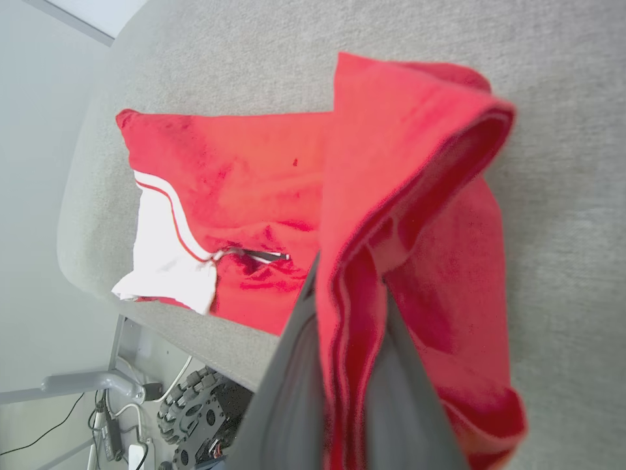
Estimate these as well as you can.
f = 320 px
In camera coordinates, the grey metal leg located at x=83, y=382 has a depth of 1002 millimeters.
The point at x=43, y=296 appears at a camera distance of 949 millimeters.
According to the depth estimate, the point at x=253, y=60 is 259 millimeters from the camera.
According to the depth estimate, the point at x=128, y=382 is 997 millimeters from the camera.
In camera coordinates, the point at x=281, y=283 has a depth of 202 millimeters.
